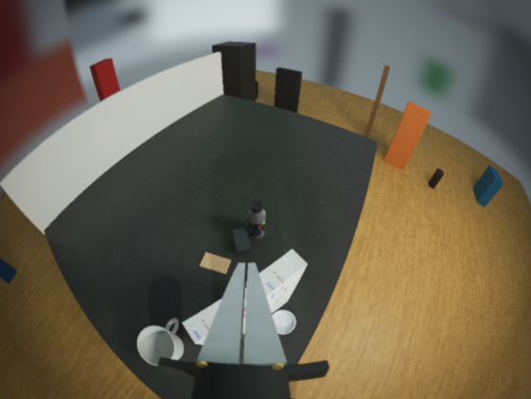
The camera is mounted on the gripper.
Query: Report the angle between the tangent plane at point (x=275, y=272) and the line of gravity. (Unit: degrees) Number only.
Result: 90
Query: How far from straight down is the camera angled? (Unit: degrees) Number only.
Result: 40
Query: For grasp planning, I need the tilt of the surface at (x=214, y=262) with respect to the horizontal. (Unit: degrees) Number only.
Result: 0
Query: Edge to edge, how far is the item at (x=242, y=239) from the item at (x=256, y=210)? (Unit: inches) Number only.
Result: 0.4
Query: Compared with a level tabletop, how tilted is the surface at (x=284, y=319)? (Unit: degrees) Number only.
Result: 0
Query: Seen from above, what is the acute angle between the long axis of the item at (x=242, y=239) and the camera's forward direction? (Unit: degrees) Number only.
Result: 17
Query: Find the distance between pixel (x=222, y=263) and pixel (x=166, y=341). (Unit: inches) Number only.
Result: 10.4
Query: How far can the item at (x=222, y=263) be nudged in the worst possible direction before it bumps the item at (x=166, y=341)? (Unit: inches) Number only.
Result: 6.5
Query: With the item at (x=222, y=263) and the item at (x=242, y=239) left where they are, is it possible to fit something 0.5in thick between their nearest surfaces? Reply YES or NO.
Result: YES
